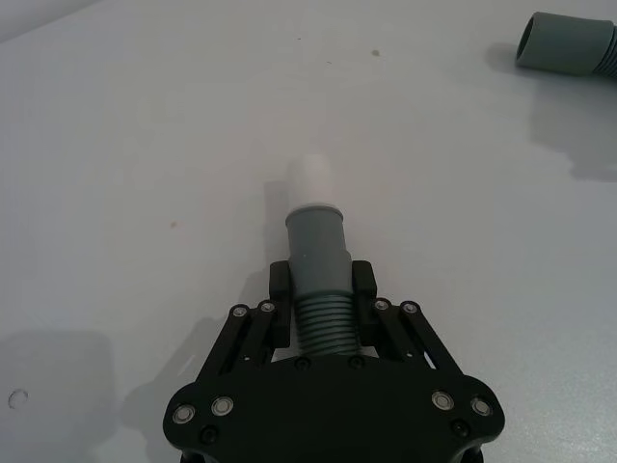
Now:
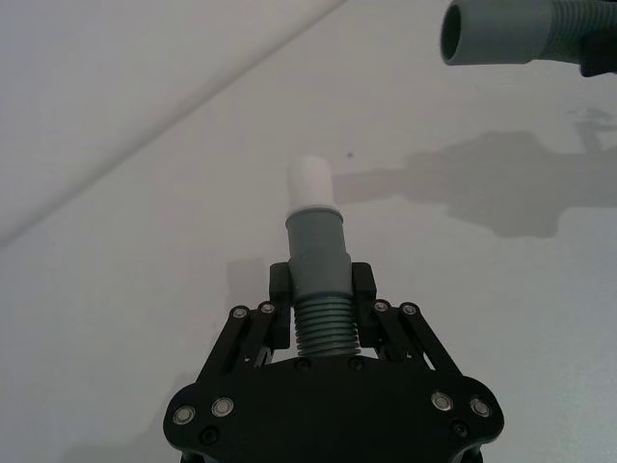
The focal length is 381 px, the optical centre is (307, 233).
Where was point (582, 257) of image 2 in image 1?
out of view
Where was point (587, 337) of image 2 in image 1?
out of view
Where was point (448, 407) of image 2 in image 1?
on the gripper
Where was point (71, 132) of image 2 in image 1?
out of view
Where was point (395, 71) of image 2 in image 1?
out of view
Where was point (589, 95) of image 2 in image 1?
out of view
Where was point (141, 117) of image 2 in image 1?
out of view
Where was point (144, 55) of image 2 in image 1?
out of view
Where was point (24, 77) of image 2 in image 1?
out of view
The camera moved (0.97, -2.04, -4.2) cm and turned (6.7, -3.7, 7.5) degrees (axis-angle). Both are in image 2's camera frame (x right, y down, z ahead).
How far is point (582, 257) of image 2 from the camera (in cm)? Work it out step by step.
Same point in image 1: out of view, so can't triangulate
Depth ≈ 20.6 cm
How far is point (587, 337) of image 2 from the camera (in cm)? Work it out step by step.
Same point in image 1: out of view, so can't triangulate
Depth ≈ 18.2 cm
